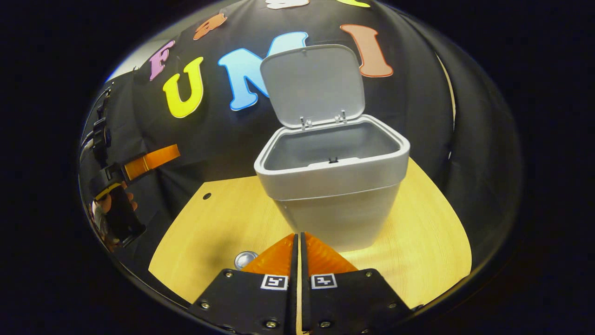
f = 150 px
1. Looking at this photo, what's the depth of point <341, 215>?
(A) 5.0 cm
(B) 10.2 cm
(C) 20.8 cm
(C)
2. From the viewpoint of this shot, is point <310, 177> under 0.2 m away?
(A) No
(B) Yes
(B)
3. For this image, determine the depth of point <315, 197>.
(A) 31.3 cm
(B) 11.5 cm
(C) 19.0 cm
(C)
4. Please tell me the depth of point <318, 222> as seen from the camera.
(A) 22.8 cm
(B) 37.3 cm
(A)
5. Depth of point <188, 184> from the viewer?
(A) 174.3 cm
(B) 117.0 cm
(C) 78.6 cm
(C)
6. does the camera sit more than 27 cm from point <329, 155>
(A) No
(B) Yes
(B)
